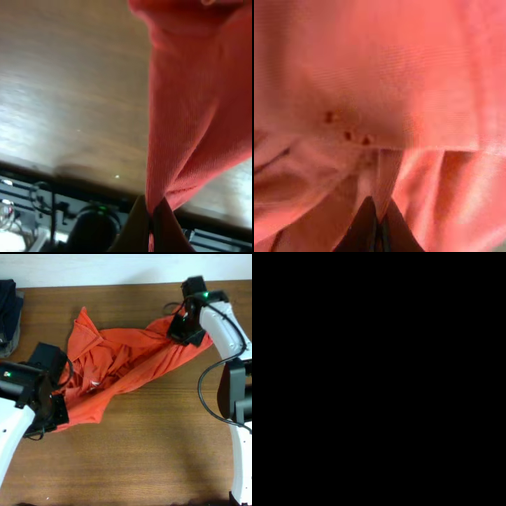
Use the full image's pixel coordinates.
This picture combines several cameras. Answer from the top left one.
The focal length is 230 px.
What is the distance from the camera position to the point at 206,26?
227 millimetres

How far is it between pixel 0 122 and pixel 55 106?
9.2 cm

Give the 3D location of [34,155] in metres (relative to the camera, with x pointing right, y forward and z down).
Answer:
(-0.136, 0.360, 0.044)

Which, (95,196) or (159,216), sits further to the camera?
(95,196)

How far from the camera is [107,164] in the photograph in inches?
13.35

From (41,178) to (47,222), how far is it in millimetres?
70

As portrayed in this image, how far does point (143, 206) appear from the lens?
8.0 centimetres

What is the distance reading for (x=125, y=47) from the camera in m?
0.270

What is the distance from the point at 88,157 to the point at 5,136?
0.418ft

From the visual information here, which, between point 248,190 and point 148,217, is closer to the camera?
point 148,217

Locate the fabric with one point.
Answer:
[223,83]

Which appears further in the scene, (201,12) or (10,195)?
(10,195)

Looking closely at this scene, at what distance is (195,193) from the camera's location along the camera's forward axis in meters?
0.323

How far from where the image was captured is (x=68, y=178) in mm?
363

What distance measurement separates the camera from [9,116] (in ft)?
1.121

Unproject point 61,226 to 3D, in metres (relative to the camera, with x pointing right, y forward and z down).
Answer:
(-0.099, 0.368, 0.158)

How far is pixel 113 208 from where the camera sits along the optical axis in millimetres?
334

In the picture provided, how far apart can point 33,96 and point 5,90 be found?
39mm
